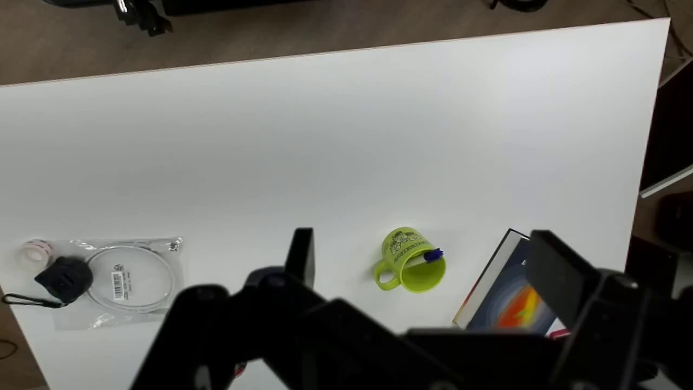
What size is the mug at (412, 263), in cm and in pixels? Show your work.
True span ≈ 11.7 cm
Edge pixels: (381, 253), (443, 274)
Apparent span = √((443 − 381)² + (274 − 253)²) = 65 px
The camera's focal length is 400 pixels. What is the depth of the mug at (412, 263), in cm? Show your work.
Depth = focal length × true span ÷ apparent span = 400 × 11.7 ÷ 65 = 72.0 cm
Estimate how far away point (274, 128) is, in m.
0.62
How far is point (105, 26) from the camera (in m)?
1.17
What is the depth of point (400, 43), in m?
1.41
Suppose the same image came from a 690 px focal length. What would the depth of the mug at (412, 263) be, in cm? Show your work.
Depth = focal length × true span ÷ apparent span = 690 × 11.7 ÷ 65 = 124.2 cm
